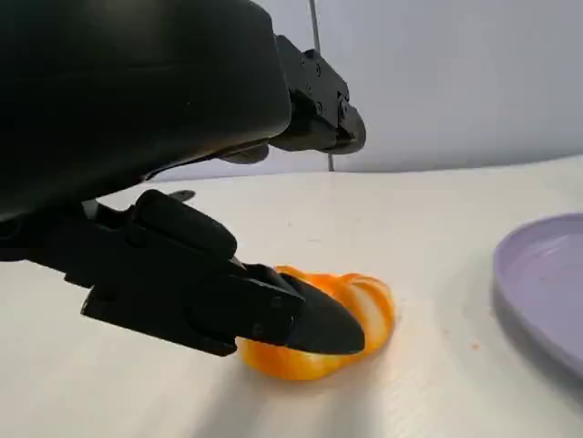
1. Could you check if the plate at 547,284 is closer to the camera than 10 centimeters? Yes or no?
no
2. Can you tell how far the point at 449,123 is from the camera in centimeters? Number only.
49.1
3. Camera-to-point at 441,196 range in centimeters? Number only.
44.4
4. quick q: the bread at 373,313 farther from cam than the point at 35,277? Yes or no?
no
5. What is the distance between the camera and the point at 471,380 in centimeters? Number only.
21.0
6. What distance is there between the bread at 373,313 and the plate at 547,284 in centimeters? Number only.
14.5
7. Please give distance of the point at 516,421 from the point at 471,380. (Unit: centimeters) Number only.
2.9
